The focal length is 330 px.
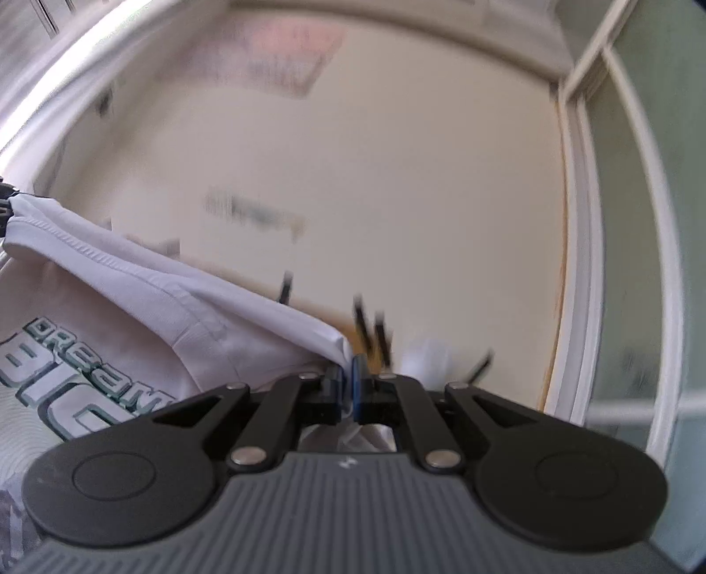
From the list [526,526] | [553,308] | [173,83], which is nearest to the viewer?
[526,526]

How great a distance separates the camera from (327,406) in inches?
3.61

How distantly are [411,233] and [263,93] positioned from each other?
1.725 feet

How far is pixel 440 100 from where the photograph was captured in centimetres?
66.8

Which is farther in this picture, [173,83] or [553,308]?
[173,83]

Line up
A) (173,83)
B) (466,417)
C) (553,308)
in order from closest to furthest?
(466,417)
(553,308)
(173,83)

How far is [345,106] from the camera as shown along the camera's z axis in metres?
0.676

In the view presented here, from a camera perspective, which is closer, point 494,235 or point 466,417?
point 466,417

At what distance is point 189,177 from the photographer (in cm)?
65.6

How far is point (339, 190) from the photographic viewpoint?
624 millimetres

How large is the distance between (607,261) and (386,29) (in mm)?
870

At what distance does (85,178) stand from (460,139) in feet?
3.278

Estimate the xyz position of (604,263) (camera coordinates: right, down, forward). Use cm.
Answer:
(50.9, -5.7, 51.1)

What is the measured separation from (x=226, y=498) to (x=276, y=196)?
0.640 meters

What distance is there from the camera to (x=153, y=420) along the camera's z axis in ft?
0.216

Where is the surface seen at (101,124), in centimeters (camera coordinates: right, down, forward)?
(-71.7, -48.2, 65.2)

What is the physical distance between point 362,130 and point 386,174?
127mm

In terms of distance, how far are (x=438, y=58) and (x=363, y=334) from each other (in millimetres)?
762

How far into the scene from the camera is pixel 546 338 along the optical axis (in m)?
0.533

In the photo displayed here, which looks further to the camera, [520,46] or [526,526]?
[520,46]

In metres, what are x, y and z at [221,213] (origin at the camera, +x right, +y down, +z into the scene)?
(-0.265, -0.163, 0.629)

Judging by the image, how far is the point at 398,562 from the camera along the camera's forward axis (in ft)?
0.110

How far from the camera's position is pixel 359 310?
1.804 ft
